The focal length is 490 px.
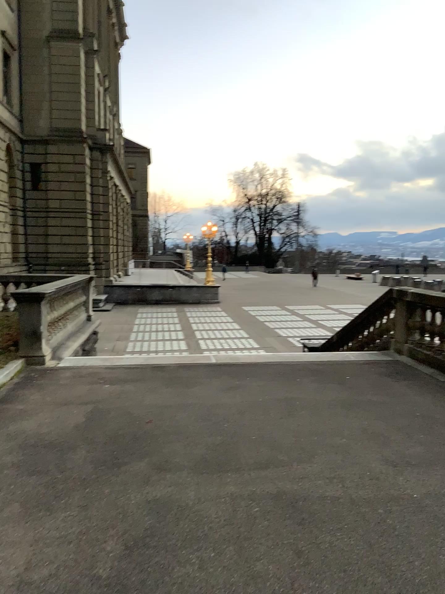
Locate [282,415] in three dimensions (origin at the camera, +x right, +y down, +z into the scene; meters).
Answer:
(0.62, 1.26, 4.95)

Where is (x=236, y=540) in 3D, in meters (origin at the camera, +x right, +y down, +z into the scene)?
(0.08, 1.42, 2.80)

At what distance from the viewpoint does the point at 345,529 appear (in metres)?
2.93

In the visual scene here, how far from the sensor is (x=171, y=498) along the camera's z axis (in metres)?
3.26

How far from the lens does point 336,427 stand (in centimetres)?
464

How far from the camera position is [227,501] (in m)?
3.24

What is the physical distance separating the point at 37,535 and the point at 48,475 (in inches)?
31.0

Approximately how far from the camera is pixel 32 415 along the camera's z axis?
4.80 m

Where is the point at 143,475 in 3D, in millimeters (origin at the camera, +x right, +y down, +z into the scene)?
(-568, 1349, 3590)

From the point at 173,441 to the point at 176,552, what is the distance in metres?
1.59

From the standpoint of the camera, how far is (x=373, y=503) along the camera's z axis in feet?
10.6

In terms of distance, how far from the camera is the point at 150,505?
316 centimetres

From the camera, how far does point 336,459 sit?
392 centimetres

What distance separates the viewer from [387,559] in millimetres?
2658
